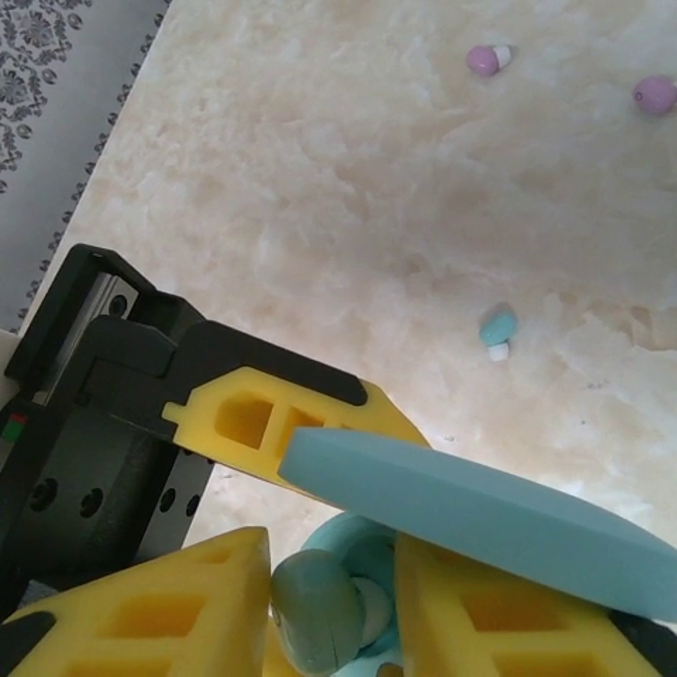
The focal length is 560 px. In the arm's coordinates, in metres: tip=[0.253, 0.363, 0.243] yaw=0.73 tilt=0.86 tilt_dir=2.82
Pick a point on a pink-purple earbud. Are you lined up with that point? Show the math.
Pink-purple earbud: at (657, 92)
Spot straight below the gripper: (334, 554)
Offset right in the image ≈ 0.079 m
Offset up in the image ≈ 0.213 m
Image right, in the arm's axes = (cos(yaw), sin(yaw)) = (cos(0.73), sin(0.73)) = (0.745, 0.667)
Image up, in the arm's axes = (-sin(yaw), cos(yaw)) = (-0.667, 0.745)
Move = offset right × image right + offset up × image up = 0.079 × (0.745, 0.667) + 0.213 × (-0.667, 0.745) = (-0.083, 0.211) m
Target = tip + move = (0.253, 0.363) + (-0.083, 0.211) = (0.170, 0.574) m
Length of the move = √((-0.083)² + 0.211²) = 0.227 m
Lined up (within 0.02 m)? 0.227 ≥ 0.02, so no
